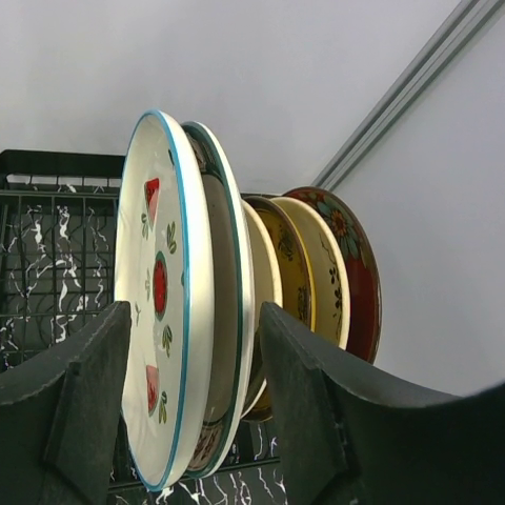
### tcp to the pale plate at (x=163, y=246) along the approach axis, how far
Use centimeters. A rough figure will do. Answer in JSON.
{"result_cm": 8}

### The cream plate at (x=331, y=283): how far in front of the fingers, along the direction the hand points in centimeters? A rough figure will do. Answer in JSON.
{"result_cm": 5}

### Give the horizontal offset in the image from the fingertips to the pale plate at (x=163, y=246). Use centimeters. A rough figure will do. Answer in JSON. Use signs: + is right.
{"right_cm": -2}

